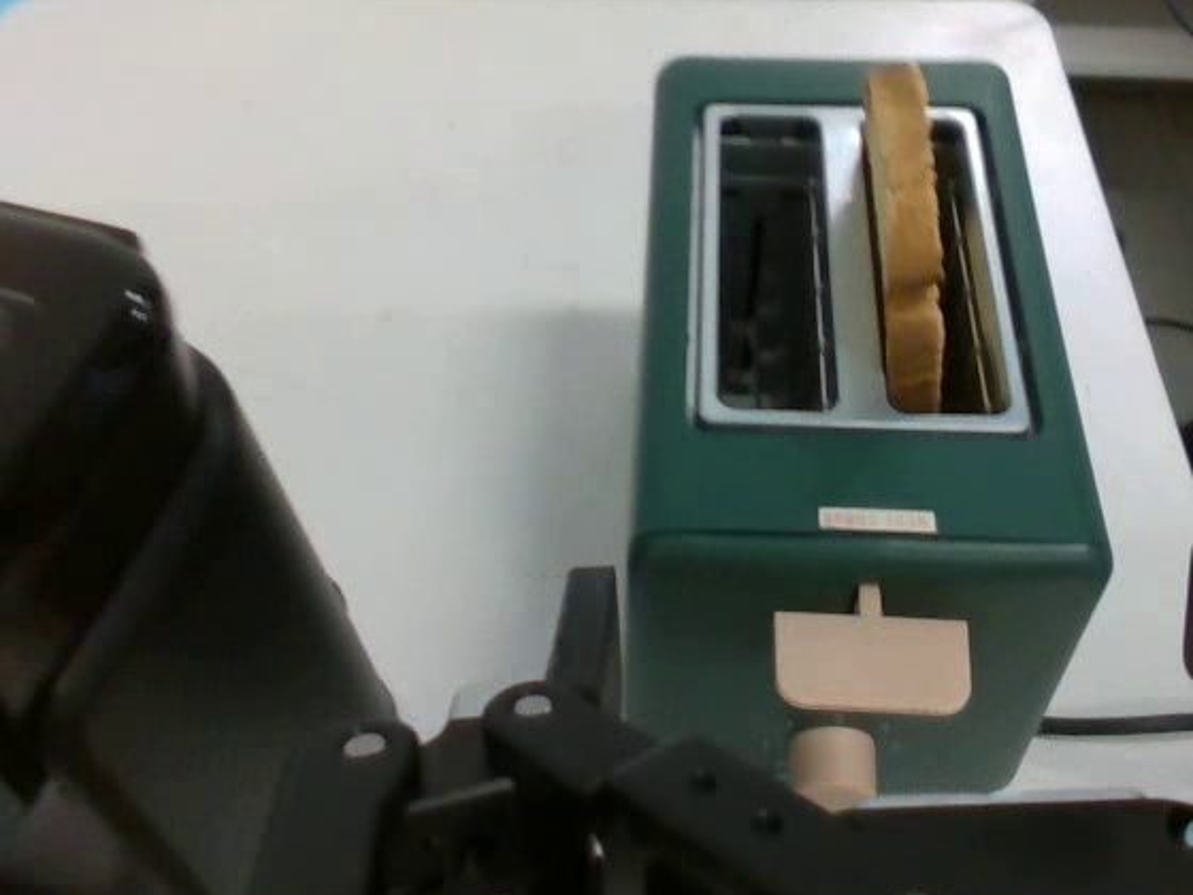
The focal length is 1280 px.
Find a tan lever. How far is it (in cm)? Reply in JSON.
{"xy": [874, 659], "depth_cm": 32.4}
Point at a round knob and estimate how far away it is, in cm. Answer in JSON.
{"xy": [829, 757], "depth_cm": 39.2}
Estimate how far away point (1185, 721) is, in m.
0.47
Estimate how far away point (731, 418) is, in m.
0.35
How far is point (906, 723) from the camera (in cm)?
39.1
